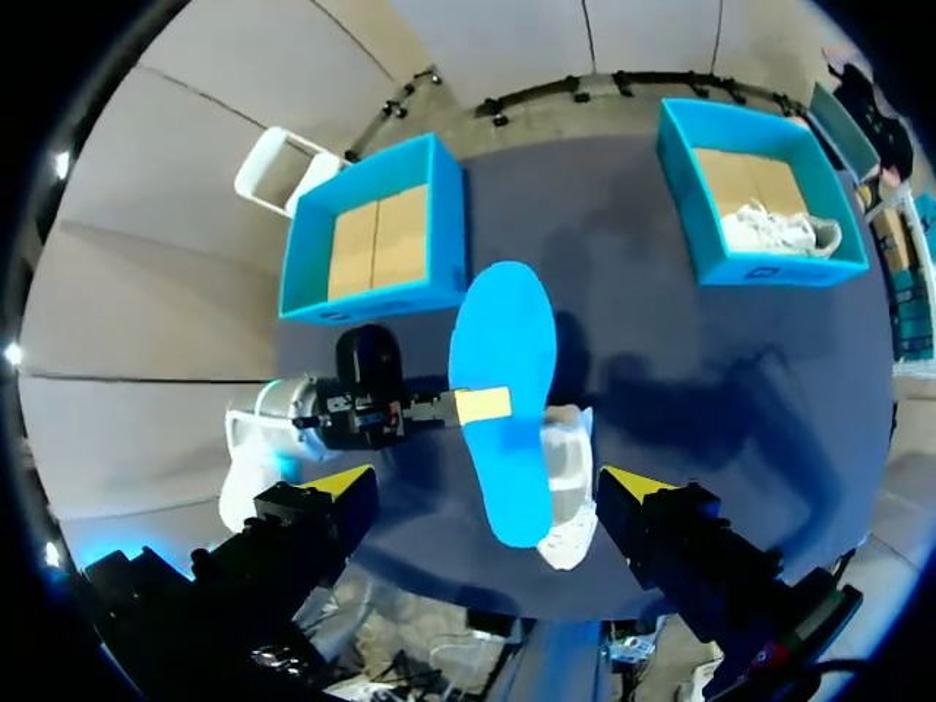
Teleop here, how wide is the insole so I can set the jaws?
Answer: 0.064 meters
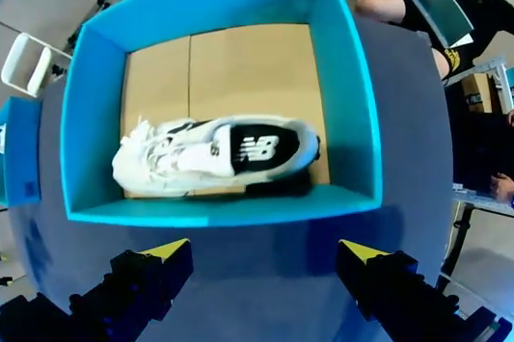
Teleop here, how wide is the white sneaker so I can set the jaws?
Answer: 0.068 meters
